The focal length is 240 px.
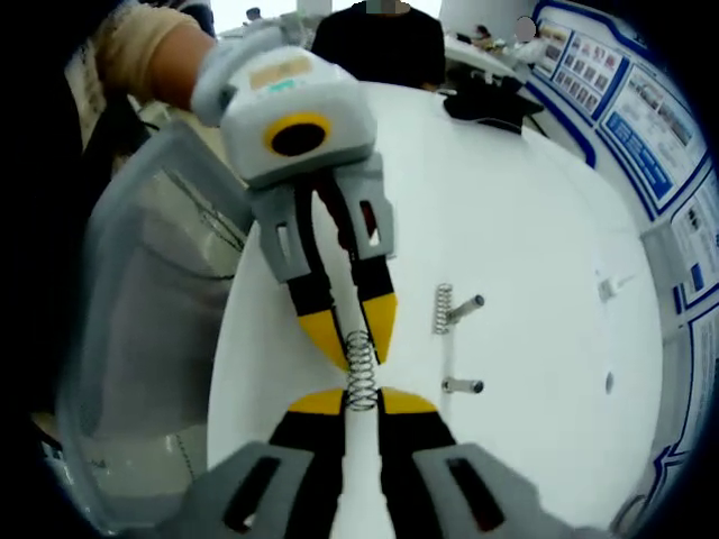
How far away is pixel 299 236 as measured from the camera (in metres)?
0.132

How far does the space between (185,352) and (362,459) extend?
24.2cm

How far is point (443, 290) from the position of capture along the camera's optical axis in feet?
0.803

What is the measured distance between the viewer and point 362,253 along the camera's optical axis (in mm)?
132

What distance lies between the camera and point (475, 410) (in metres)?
0.199

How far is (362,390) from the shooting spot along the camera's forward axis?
0.388 feet

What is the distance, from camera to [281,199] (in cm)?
12.6

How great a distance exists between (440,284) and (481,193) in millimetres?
181

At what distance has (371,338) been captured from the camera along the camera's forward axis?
0.139 metres

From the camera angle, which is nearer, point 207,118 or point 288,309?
point 207,118

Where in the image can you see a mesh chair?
(170, 282)

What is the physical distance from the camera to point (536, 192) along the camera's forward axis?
34.3 cm

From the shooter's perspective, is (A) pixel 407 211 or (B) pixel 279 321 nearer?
(B) pixel 279 321

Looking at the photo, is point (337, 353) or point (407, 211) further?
point (407, 211)

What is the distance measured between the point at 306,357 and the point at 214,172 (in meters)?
0.224

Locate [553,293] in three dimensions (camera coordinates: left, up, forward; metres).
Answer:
(-0.274, -0.024, 0.260)

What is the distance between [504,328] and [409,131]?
35.9 cm

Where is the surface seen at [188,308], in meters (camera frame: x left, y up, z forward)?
(0.224, -0.040, 0.240)
